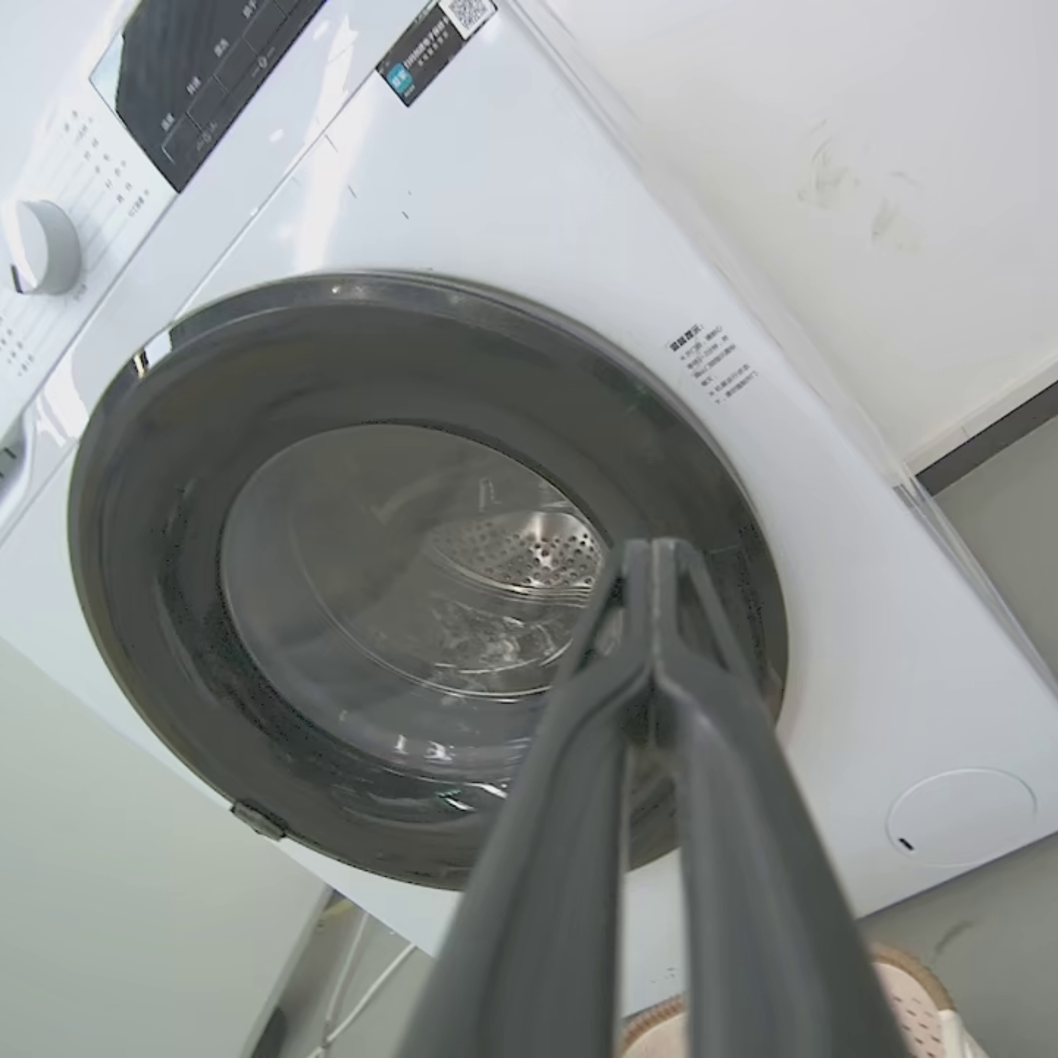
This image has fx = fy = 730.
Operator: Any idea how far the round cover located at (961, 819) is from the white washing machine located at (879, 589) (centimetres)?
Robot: 23.3 cm
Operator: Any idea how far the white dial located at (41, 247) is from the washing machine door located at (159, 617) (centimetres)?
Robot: 24.9 cm
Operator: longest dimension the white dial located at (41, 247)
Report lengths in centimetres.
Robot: It comes to about 5.4 cm.
